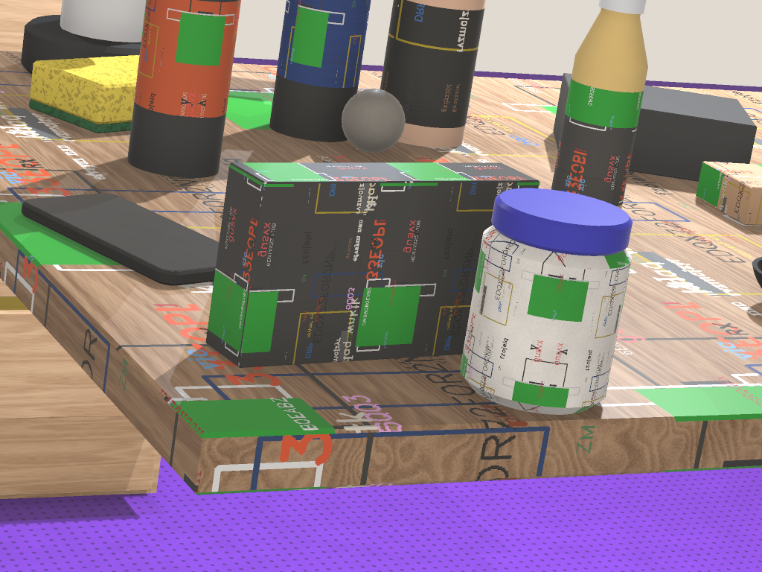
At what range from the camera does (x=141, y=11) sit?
1.574 metres

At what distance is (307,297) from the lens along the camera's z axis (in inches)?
40.34

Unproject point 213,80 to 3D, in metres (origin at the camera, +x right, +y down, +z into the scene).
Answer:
(-0.106, -0.131, 1.342)

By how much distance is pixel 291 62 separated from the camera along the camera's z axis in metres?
1.501

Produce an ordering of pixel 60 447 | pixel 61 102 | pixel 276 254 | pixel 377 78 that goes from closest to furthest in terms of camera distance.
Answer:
pixel 276 254 < pixel 61 102 < pixel 377 78 < pixel 60 447

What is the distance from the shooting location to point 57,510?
112.89 inches

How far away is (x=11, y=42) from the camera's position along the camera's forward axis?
8.428 feet

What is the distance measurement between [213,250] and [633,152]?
0.489m

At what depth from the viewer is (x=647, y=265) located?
131.7 cm

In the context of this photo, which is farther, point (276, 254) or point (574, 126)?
point (574, 126)

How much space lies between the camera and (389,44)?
60.94 inches

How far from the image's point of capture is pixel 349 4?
4.874ft

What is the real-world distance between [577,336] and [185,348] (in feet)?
0.629

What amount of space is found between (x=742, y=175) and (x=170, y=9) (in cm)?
43.1

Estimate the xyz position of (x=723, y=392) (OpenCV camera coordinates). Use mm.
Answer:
(178, 55, 1094)

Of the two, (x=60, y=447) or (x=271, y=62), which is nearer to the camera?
(x=60, y=447)

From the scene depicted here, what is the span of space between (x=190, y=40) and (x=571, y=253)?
1.366 ft
